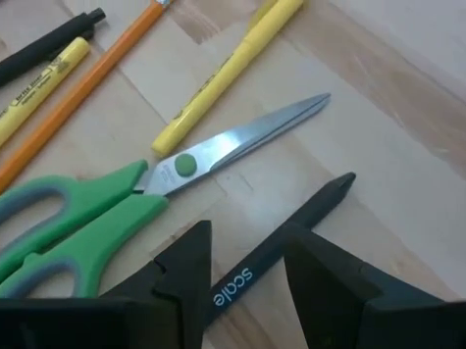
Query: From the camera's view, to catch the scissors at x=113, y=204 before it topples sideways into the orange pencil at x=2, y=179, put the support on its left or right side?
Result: left
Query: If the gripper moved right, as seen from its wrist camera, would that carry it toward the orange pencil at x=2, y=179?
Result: no
